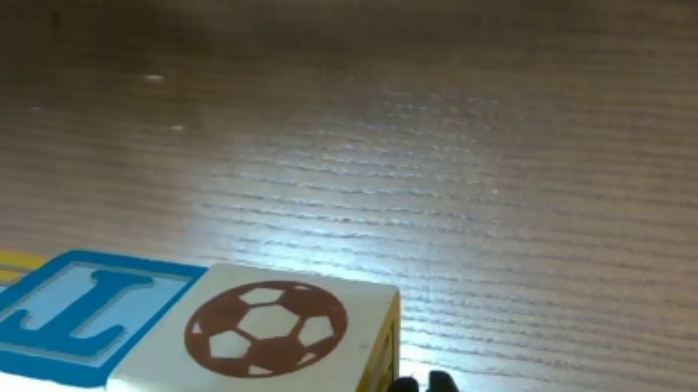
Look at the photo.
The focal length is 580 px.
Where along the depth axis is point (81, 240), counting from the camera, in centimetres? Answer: Estimated at 21.0 centimetres.
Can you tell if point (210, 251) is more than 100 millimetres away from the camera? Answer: yep
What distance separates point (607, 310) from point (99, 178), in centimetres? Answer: Looks like 17.6 centimetres.
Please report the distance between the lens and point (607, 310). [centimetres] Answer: It's roughly 18.2 centimetres from the lens.
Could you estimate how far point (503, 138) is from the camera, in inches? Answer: Estimated at 7.1 inches.
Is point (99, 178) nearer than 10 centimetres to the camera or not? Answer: nope
